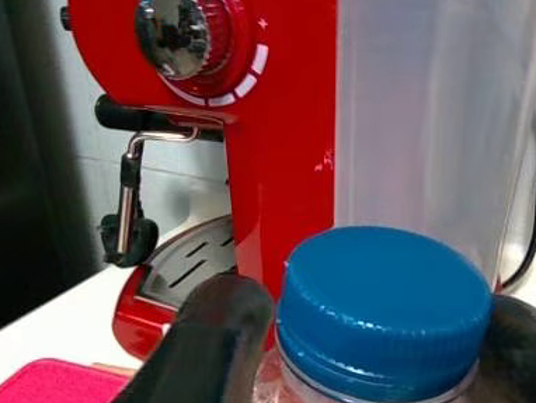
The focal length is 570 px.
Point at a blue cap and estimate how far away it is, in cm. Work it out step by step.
Position in the image: (383, 316)
Edge pixels: (283, 297), (482, 338)
Span in the image = √((482 − 283)² + (338 − 297)²) = 203 px
Real span ≈ 2.9 cm
Distance = focal length × real span / span in the image = 570 × 2.9 / 203 = 8.1 cm
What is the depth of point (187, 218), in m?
0.652
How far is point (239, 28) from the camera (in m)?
0.254
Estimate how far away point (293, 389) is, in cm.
8.4
